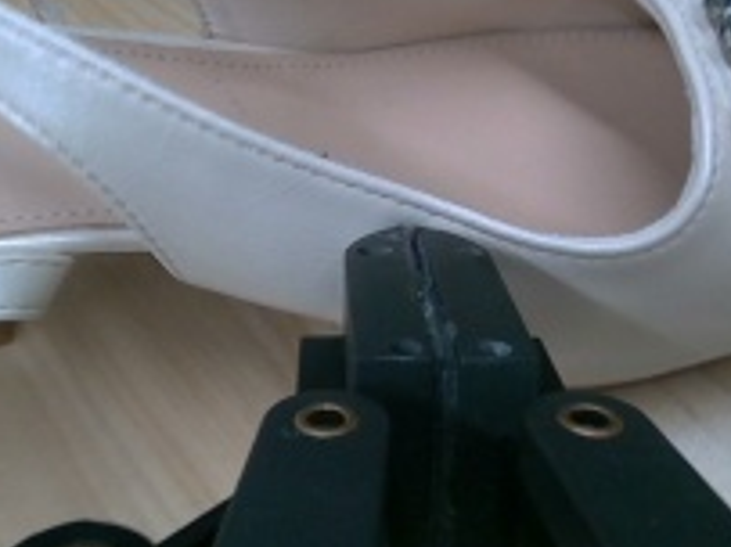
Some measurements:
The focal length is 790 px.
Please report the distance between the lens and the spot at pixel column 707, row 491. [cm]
The spot at pixel column 707, row 491 sits about 6.2 centimeters away.
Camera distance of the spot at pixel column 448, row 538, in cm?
Looks like 7.9 centimeters.
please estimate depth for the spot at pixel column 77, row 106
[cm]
8.7 centimeters.
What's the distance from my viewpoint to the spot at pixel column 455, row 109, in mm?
I'd say 134 millimeters.
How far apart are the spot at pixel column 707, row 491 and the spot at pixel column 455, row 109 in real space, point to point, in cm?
Looks like 8.6 centimeters.
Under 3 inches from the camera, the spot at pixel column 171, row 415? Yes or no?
no
